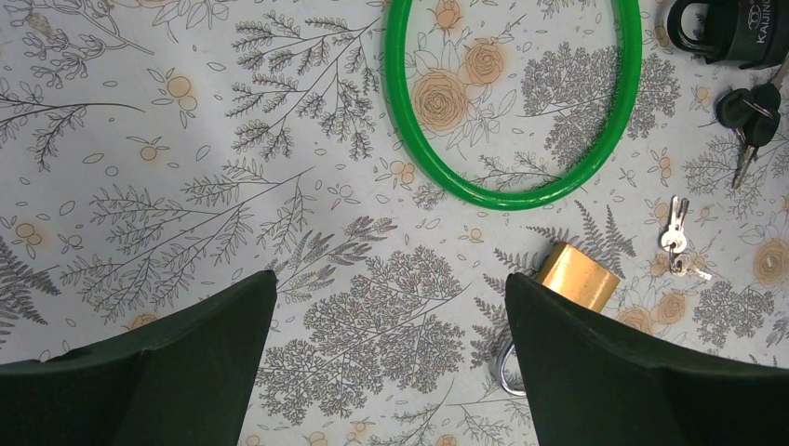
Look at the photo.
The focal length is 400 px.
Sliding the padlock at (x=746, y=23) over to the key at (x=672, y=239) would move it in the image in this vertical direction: down.
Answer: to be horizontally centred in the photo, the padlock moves left.
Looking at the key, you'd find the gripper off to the left in this shot.
